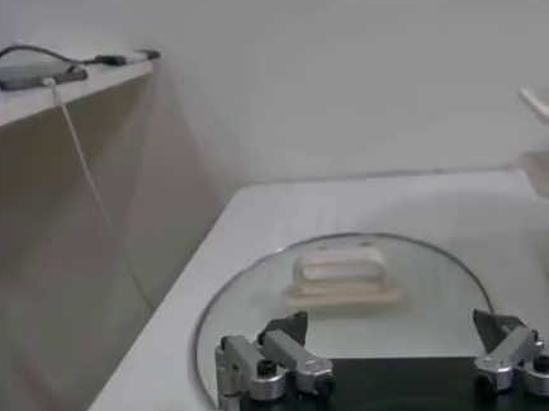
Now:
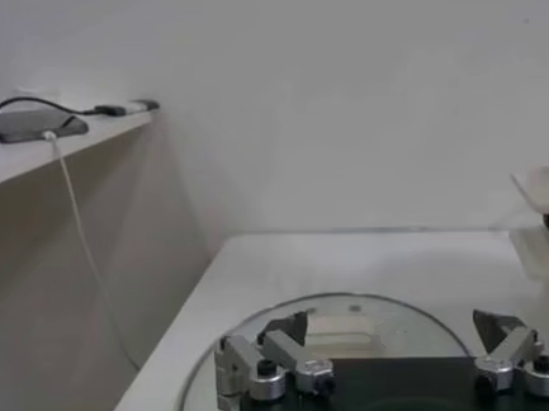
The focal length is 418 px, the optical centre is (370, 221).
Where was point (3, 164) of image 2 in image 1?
[3, 108]
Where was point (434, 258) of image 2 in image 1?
[445, 198]
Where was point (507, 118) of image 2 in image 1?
[520, 48]
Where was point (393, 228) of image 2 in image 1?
[404, 172]
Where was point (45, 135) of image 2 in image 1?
[44, 81]
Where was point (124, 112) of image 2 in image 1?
[125, 61]
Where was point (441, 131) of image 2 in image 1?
[450, 66]
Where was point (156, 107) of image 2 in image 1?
[157, 56]
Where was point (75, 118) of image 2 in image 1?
[75, 67]
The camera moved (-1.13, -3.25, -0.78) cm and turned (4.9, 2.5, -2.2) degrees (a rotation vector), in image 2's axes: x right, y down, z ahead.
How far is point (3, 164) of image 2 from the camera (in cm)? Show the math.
In image 1: (3, 108)
Lens distortion: too large to triangulate
Depth by eye ≈ 37.4 cm
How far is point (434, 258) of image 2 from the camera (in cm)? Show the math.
In image 1: (445, 198)
Lens distortion: small
Without the rotation = (445, 198) rotated by (-4.9, -2.5, 2.2) degrees = (426, 236)
Disparity in y = 236 - 258 = -22 px
Pixels from centre = 236 - 221 = 15 px
Depth = (focal length × move down - pixels from centre × move ahead) / disparity = (418 × (-3.25) - 15 × (-0.78)) / (-22) = (-1358.5 - (-11.7)) / (-22) = -1346.8 / (-22) = 61.2 cm
